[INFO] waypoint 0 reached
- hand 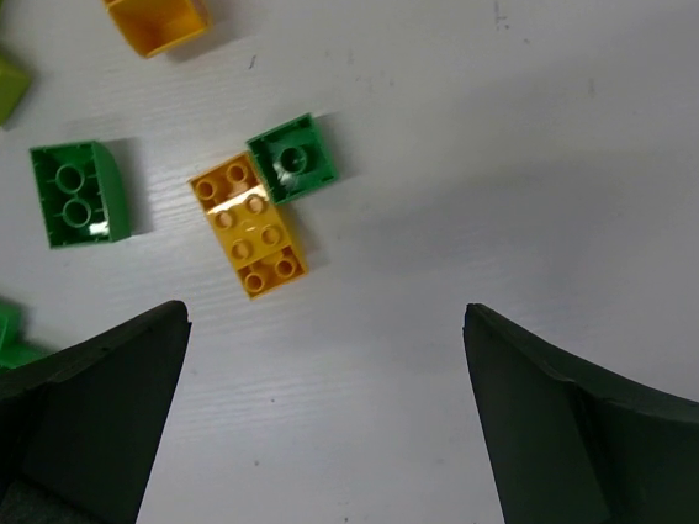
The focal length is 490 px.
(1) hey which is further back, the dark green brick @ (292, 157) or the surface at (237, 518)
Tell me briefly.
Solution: the surface at (237, 518)
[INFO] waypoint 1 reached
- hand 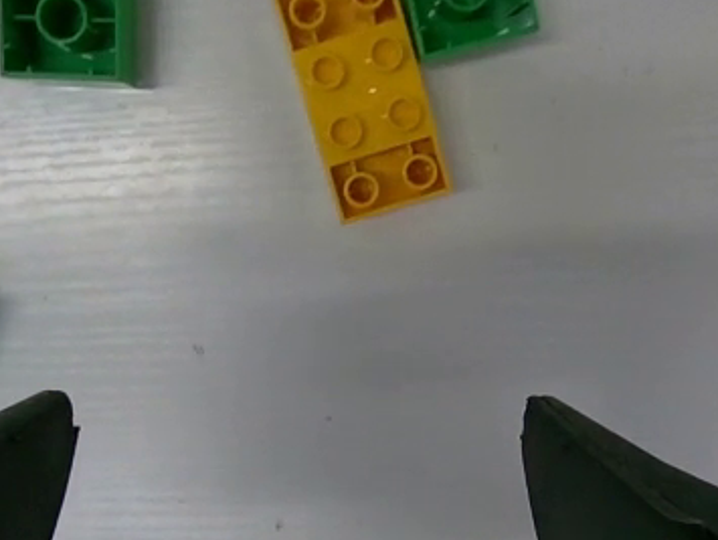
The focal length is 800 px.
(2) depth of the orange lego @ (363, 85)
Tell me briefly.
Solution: Somewhere near 21.1 cm.
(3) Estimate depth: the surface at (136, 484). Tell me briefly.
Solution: I'd say 24.2 cm.
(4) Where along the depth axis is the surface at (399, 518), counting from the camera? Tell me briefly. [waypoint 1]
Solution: 24.8 cm.
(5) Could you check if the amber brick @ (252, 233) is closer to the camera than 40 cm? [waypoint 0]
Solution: Yes.
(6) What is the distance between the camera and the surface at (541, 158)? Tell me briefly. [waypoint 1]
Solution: Approximately 23.5 cm.
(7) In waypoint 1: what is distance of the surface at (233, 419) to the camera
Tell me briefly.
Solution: Looks like 24.1 cm.
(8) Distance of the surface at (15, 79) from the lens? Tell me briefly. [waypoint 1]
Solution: Its depth is about 20.4 cm.
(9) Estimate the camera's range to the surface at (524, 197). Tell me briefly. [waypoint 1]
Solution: Estimated at 23.6 cm.
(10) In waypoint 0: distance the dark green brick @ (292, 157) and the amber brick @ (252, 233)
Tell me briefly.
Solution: Around 4.0 cm, point to point.
